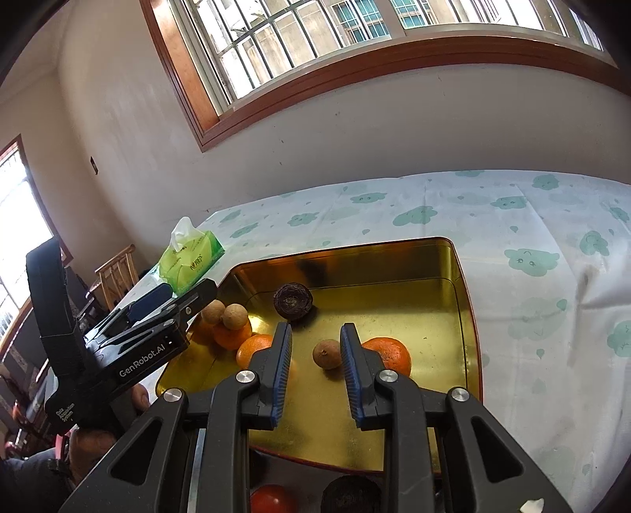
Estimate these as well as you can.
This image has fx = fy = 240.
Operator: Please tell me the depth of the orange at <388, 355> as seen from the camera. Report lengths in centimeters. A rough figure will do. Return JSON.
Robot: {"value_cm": 14}
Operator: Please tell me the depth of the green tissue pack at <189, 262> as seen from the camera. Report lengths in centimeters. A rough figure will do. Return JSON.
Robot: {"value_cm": 39}
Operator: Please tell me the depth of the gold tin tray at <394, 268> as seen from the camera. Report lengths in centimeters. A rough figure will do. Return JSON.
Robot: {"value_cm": 22}
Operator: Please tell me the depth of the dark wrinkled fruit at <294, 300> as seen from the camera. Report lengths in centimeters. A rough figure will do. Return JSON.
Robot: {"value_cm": 24}
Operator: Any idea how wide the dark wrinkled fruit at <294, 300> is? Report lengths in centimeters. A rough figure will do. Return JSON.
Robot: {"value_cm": 4}
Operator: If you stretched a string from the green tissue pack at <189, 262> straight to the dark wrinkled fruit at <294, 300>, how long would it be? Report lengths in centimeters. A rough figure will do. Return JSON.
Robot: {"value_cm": 26}
